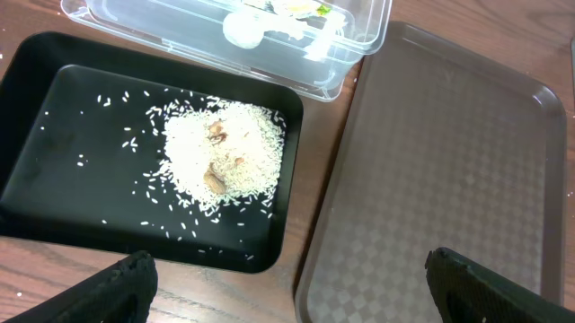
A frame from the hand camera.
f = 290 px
Estimate the left/right move needed to align the gripper with the black tray seen at <60, 196>. A rough figure will do. 9 in left
How far past the fingertips, in the pointing direction, is the black tray seen at <60, 196>? A rough figure will do. Approx. 6 in
